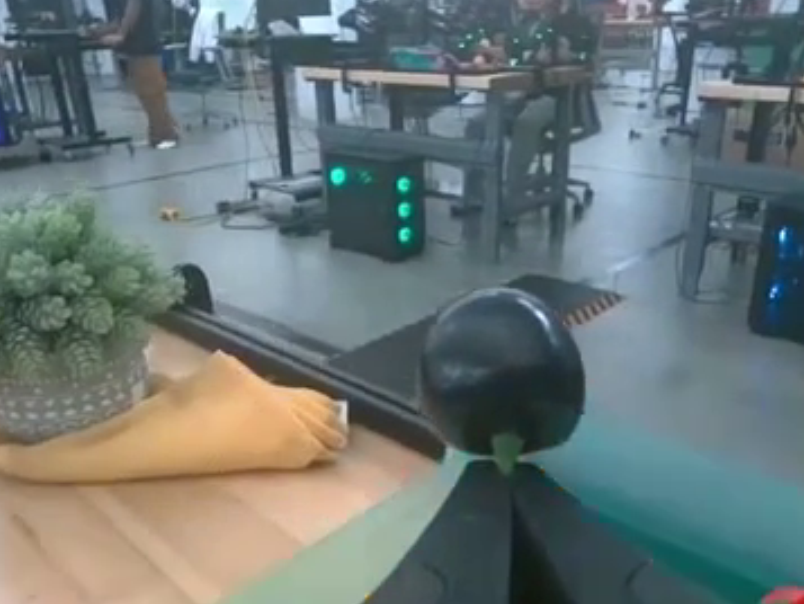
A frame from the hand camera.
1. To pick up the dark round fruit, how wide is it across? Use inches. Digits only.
1.1
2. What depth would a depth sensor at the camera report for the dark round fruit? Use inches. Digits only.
4.5
